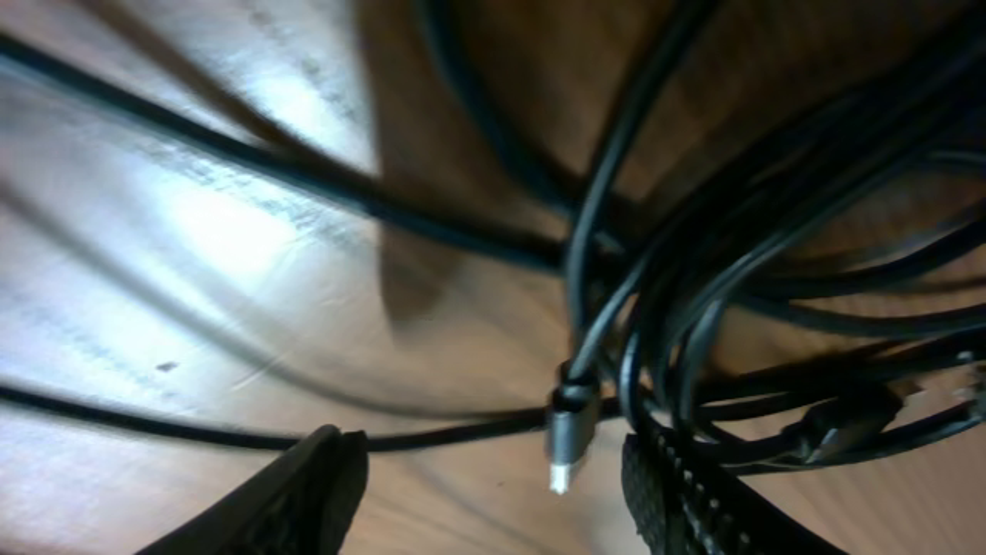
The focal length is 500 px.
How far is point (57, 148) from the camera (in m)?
0.077
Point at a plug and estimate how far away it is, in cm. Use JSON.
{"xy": [573, 403], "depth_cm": 10.2}
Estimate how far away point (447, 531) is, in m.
0.184
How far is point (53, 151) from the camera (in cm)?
7.8
